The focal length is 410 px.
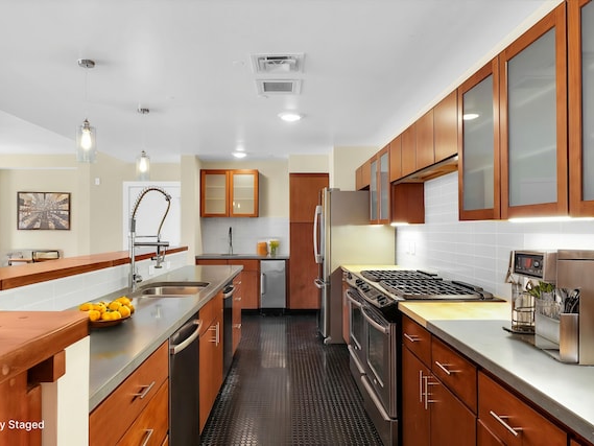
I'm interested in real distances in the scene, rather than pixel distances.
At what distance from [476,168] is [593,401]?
1.30 meters

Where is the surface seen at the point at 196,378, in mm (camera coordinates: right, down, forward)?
(-559, 866, 2259)

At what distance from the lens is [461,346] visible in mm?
1531

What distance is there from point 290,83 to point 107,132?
2.74 meters

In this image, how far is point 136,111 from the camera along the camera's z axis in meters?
3.85

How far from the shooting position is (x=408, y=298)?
2352 mm

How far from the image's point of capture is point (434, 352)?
72.6 inches

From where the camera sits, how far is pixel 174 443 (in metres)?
1.81

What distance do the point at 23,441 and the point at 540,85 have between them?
1.84m

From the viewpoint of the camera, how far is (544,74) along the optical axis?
5.05 ft

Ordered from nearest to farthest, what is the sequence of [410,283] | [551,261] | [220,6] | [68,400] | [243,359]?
[68,400] → [551,261] → [220,6] → [410,283] → [243,359]

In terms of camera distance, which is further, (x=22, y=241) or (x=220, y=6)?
(x=22, y=241)

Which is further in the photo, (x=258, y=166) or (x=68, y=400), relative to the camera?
(x=258, y=166)

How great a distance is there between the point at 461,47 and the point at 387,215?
1.60 meters

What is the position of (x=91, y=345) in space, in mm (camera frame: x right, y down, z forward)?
(-743, 441, 1451)

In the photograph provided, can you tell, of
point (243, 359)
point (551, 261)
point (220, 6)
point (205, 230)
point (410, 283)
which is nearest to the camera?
point (551, 261)

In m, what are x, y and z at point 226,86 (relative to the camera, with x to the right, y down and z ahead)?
(-0.55, -1.06, 3.16)

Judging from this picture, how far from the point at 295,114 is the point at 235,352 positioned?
250 centimetres

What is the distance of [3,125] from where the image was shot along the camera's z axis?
4.73 metres

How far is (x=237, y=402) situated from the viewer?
311 cm

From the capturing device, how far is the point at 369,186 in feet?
15.5

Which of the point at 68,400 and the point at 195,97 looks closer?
the point at 68,400

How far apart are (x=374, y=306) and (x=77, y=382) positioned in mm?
2137
